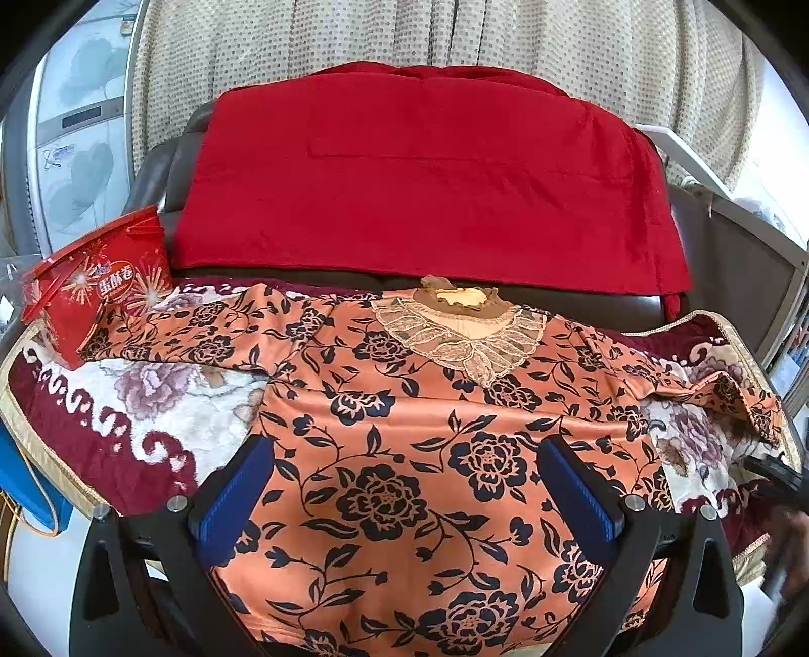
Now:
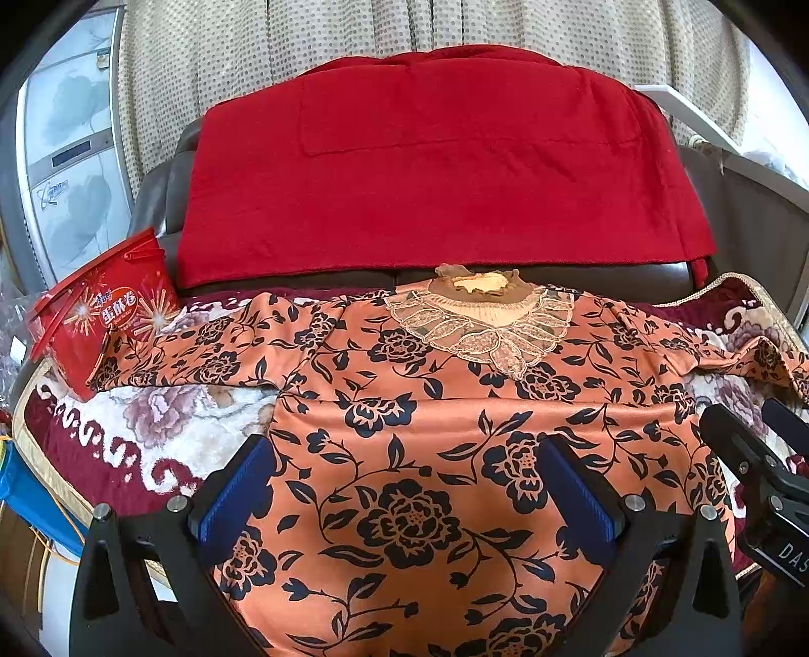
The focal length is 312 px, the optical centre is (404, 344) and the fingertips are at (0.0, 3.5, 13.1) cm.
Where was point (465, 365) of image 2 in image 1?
[440, 370]
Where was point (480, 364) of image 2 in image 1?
[454, 371]
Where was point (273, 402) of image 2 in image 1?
[263, 386]
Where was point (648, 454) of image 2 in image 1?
[598, 463]
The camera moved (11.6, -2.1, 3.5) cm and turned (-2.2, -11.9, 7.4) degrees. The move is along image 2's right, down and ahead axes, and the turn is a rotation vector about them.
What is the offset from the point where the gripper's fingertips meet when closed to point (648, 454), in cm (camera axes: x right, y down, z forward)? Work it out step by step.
Same point in image 1: (598, 463)
Lens distortion: too large to triangulate
Depth ≈ 20.5 cm
Right of the camera ≈ 22.2 cm
Down from the camera ≈ 10.0 cm
Offset = (right, down, depth) - fingertips = (22.2, 10.0, 20.5) - (0.0, 3.5, 13.1) = (22.2, 6.5, 7.4) cm
Between the fingers? no
